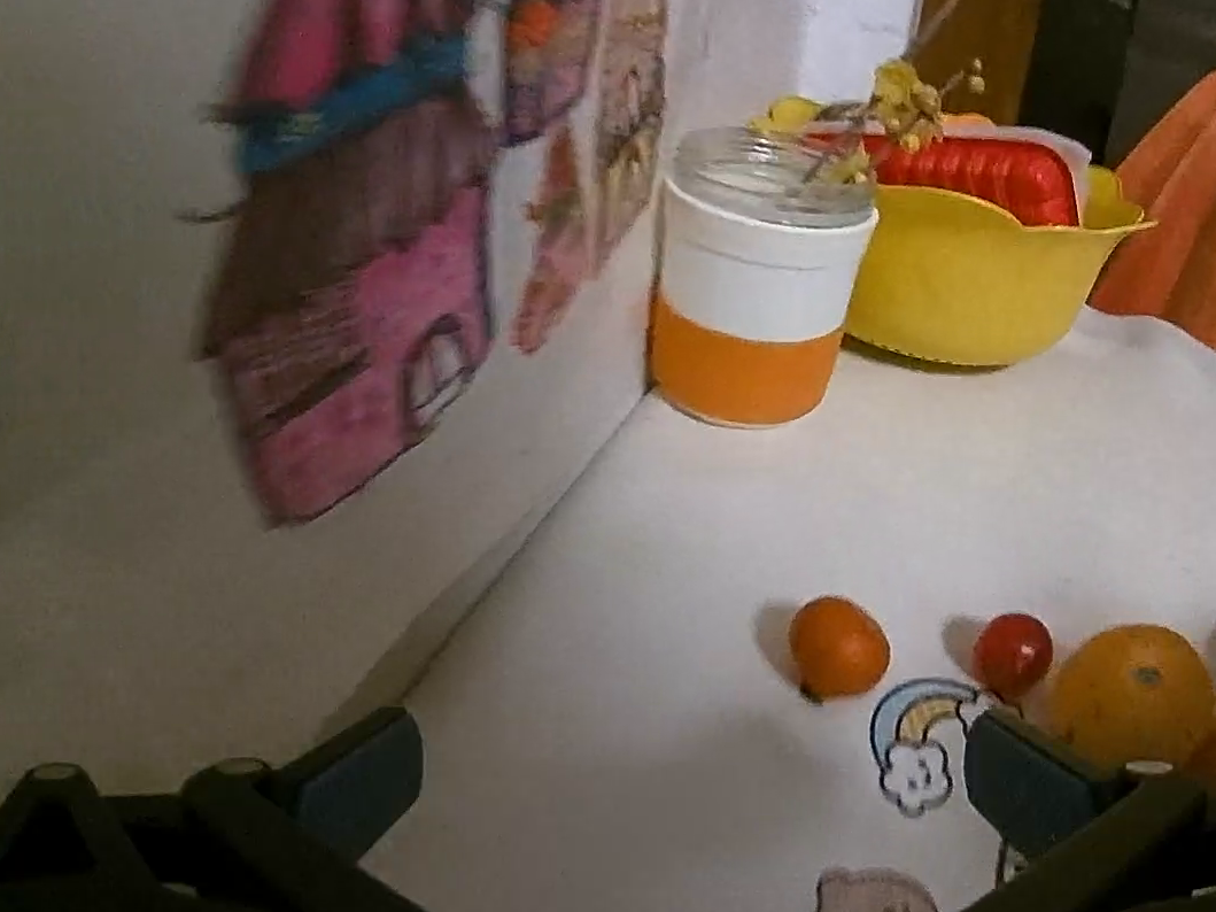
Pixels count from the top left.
### If you faced the camera, which of your ears, left or right, would be nearer to the yellow plastic bowl at pixel x=957, y=285?
left

### Could the gripper sweep through the whole right half of the photo and hit the small orange fruit at pixel x=842, y=648?
yes

### Which way, right or left, should the robot turn its wrist to bring the yellow plastic bowl at pixel x=957, y=285 to the middle of the picture?
right

